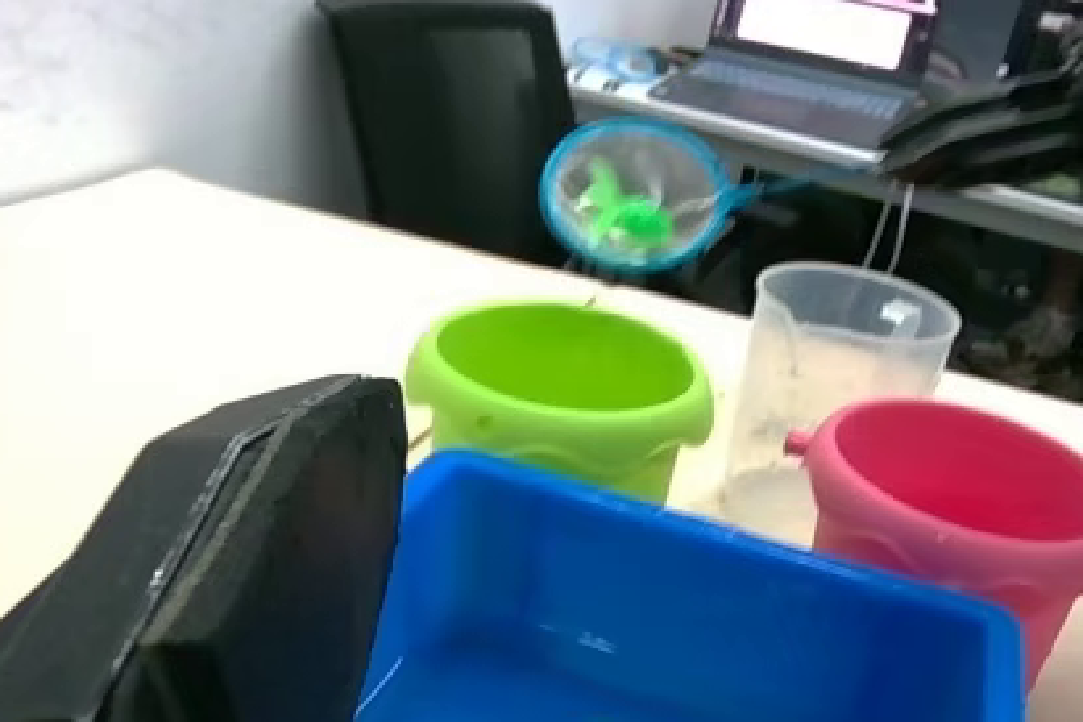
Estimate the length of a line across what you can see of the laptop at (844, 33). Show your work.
Physical size ≈ 31.5 cm
Opposite edges: (716, 3), (929, 54)
Size in the image = √((929 − 716)² + (54 − 3)²) = 219 px
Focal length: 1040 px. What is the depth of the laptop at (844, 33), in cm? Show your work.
Distance = focal length × physical size ÷ size in the image = 1040 × 31.5 ÷ 219 = 149.6 cm
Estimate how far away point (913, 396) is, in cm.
40.4
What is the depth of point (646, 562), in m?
0.32
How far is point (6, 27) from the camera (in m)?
0.68
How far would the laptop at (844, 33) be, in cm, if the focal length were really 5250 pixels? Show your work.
Distance = focal length × physical size ÷ size in the image = 5250 × 31.5 ÷ 219 = 755.1 cm
